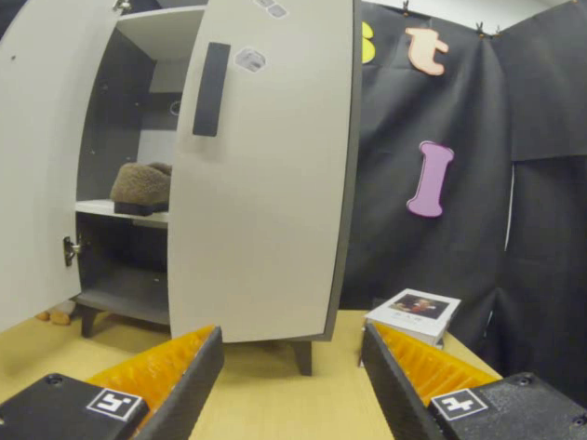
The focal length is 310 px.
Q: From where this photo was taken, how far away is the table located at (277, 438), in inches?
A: Looks like 12.6 inches.
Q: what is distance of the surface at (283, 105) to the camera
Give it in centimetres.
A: It's about 40.8 centimetres away.
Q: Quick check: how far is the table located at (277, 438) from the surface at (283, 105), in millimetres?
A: Roughly 559 millimetres.
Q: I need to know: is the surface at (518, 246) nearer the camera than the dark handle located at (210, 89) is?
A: No.
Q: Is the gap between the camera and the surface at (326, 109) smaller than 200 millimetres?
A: No.
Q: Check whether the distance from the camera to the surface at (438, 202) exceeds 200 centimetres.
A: No.
